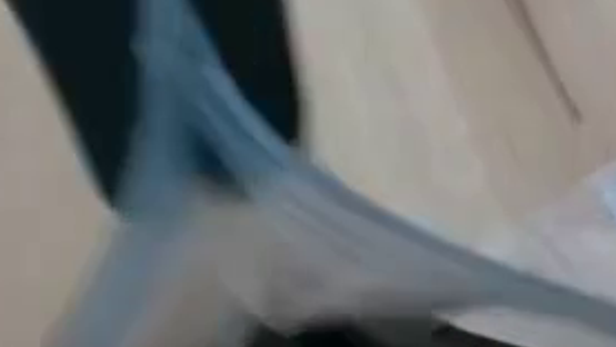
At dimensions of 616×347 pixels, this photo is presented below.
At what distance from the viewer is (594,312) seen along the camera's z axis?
274 mm

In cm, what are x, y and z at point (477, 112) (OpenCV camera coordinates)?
(6.8, -2.5, 30.6)

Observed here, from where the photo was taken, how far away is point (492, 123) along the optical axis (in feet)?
1.00

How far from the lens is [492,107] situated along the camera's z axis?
1.012 feet

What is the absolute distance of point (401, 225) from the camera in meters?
0.28

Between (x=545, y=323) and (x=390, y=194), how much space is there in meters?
0.07

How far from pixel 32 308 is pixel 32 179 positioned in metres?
0.05

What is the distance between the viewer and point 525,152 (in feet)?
0.98

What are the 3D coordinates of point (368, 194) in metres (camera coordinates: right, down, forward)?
(0.022, 0.008, 0.285)

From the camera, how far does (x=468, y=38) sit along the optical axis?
1.058 ft

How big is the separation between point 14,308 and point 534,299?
0.19 meters

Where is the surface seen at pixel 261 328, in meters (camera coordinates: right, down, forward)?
(-0.006, 0.019, 0.087)

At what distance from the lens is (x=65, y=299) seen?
253 millimetres

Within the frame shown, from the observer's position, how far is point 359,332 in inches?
3.38

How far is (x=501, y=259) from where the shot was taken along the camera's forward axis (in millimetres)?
279
